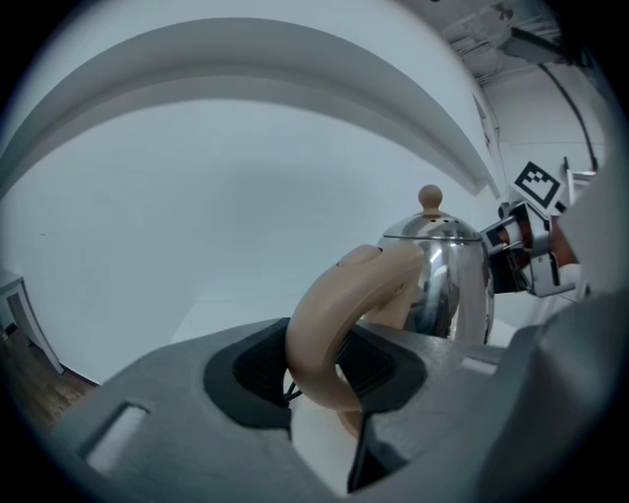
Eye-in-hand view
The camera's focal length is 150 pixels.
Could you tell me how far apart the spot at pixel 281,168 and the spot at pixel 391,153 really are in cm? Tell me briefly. Around 41 cm.
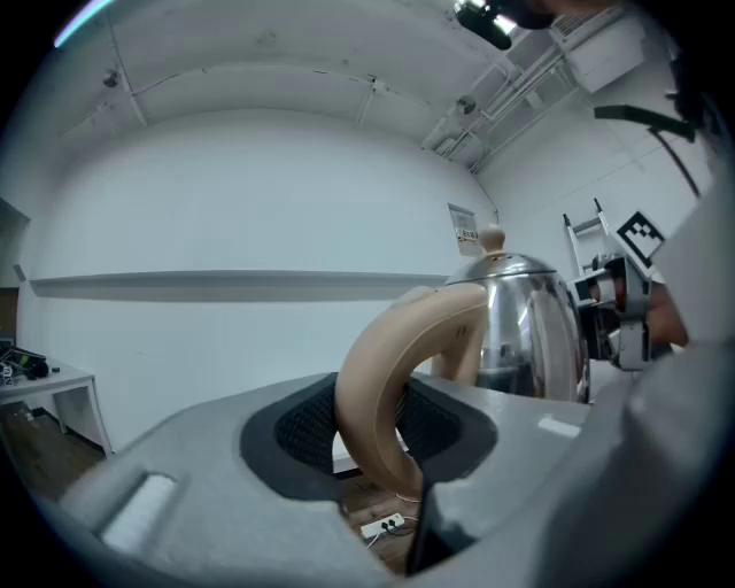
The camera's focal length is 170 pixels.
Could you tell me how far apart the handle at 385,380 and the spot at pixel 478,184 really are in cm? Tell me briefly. Around 277 cm.
